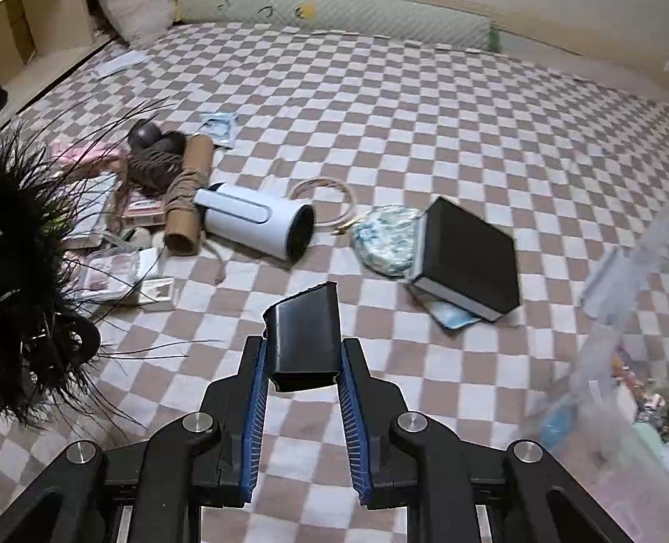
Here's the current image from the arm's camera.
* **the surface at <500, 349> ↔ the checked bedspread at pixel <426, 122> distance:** 16 in
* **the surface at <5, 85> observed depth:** 26 in
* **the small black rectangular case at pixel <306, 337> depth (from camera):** 4 in
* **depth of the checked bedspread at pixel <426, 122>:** 25 in
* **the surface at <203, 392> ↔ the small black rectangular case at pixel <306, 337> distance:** 11 in
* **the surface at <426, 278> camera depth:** 15 in
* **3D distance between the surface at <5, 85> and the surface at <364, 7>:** 39 in
